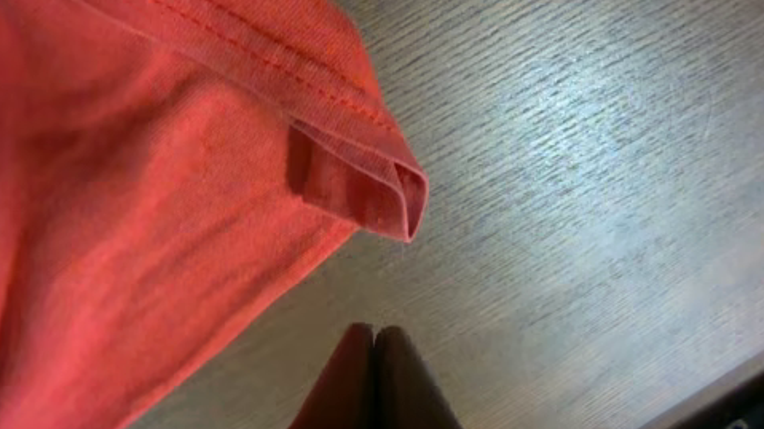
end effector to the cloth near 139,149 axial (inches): 2
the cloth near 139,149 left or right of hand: left
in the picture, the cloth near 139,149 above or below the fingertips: above
